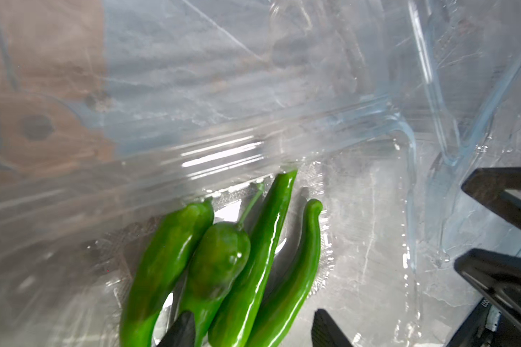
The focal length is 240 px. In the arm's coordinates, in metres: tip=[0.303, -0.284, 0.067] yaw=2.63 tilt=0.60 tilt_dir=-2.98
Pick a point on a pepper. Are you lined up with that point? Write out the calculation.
Pepper: at (181, 230)
Going straight down, the gripper lands at: (231, 291)
Gap right in the picture ≈ -0.022 m
Gap up in the picture ≈ 0.030 m
Picture right, in the arm's axes = (cos(yaw), sin(yaw)) = (cos(2.63), sin(2.63)) = (-0.872, 0.490)
Picture up, in the arm's axes = (-sin(yaw), cos(yaw)) = (-0.490, -0.872)
Move = gap right · picture right + gap up · picture up = -0.022 · (-0.872, 0.490) + 0.030 · (-0.490, -0.872) = (0.004, -0.037) m
Target = tip + move = (0.303, -0.284) + (0.004, -0.037) = (0.307, -0.321) m
Distance to move = √(0.004² + (-0.037)²) = 0.037 m
Lined up (within 0.02 m)? 0.037 ≥ 0.02, so no
